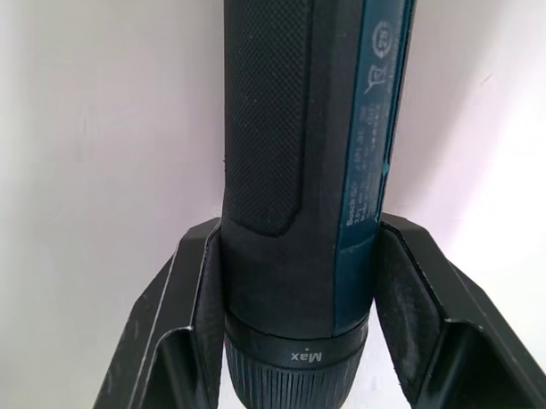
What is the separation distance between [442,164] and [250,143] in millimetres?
66

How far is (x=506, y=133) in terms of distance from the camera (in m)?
0.10

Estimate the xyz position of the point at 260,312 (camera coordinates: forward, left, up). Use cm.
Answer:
(7.9, 0.3, -2.4)

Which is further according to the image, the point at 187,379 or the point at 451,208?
the point at 451,208

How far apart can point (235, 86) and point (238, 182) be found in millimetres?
19

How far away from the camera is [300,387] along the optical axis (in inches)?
3.36

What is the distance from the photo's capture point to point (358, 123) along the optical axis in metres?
0.06

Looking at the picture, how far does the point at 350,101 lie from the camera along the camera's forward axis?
61mm

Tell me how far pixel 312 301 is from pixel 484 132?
0.07 metres

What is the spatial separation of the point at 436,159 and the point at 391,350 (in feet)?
0.19

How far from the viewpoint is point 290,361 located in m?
0.08

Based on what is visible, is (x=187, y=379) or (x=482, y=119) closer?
(x=187, y=379)

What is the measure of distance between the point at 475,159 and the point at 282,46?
74 millimetres

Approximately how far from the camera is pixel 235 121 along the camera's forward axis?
71 millimetres

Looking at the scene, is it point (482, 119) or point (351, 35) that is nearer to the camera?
point (351, 35)

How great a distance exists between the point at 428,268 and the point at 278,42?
0.163 ft

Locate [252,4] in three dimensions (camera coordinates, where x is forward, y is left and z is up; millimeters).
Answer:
(61, 4, 35)

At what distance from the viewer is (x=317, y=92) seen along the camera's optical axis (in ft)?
0.20

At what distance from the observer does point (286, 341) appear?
3.18 inches

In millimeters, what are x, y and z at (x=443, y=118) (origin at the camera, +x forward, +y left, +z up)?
(99, -48, 24)

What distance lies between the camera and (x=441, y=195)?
110mm
